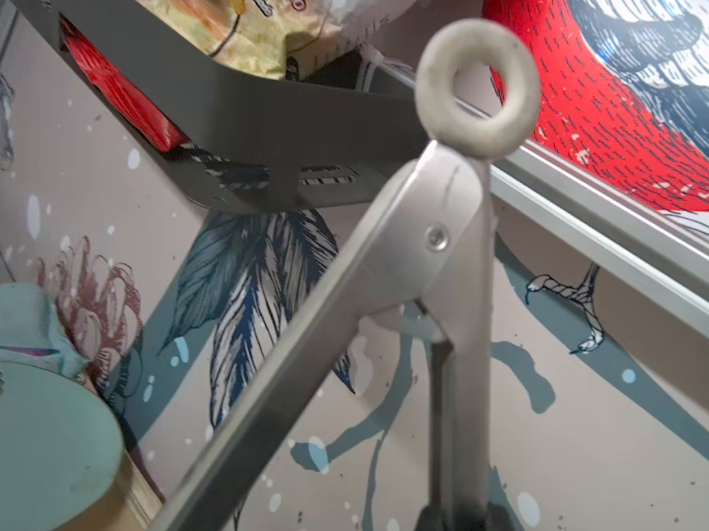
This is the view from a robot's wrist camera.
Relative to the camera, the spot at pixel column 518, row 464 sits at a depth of 29cm.
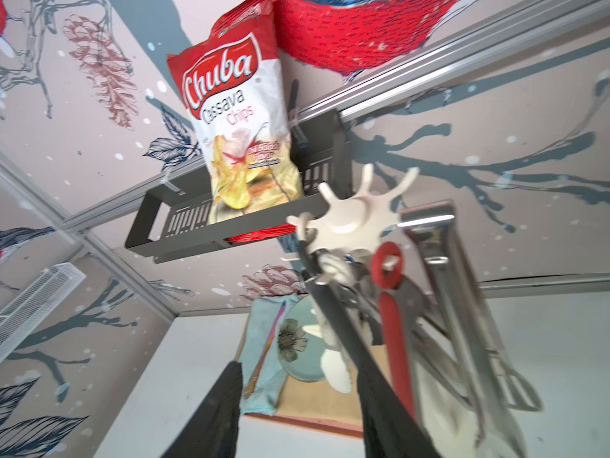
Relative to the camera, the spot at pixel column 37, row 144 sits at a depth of 56cm.
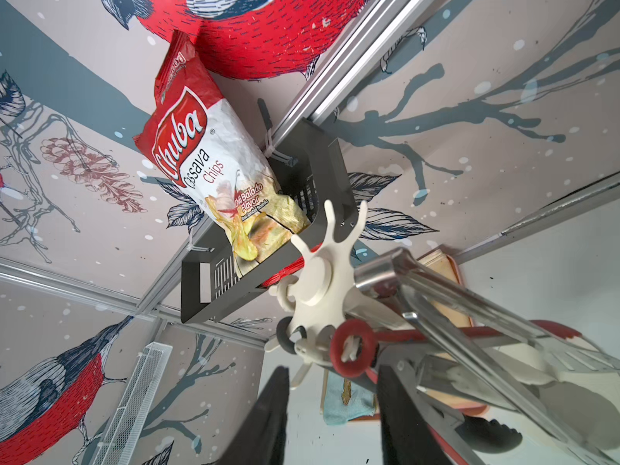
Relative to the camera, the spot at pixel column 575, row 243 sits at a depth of 37cm.
